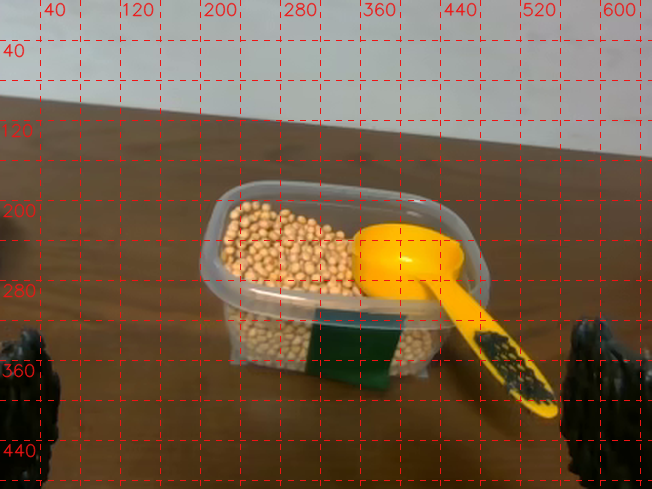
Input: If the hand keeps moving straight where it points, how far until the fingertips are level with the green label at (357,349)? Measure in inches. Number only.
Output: 5.8
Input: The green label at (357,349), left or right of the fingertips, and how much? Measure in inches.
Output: 1.2 to the right
